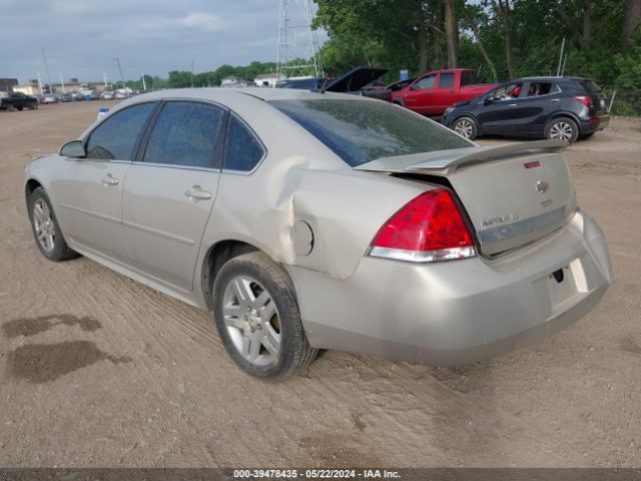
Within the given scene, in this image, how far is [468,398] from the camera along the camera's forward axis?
9.05 ft

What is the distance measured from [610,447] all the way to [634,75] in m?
19.9

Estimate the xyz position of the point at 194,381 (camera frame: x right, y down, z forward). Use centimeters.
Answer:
(-71, 79, 297)

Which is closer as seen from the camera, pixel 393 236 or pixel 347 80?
pixel 393 236

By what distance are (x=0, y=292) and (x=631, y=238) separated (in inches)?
230

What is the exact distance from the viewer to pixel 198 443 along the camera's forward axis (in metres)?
2.47

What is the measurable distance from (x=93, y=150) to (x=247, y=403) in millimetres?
2519

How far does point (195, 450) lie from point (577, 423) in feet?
5.93

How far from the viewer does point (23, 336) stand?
3537 millimetres

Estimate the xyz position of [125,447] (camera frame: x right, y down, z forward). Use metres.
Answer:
(-0.90, 0.96, 2.45)

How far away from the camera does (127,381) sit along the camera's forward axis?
2.98 metres

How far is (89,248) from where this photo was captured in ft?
14.0

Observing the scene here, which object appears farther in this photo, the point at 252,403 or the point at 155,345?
the point at 155,345

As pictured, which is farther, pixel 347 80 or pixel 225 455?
pixel 347 80

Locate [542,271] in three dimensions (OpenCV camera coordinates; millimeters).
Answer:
(1037, 143, 2469)

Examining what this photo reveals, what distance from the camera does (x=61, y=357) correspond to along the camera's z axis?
3.25 meters

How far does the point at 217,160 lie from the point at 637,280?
3.45 m

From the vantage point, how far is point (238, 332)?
3.04 meters

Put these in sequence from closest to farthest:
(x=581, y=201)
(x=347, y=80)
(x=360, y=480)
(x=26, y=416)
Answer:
1. (x=360, y=480)
2. (x=26, y=416)
3. (x=347, y=80)
4. (x=581, y=201)

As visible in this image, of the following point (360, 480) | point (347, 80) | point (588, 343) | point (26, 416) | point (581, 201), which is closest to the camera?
point (360, 480)

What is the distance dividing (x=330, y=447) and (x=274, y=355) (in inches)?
23.3

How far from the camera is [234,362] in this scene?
10.1 ft

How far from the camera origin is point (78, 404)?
2.77 metres
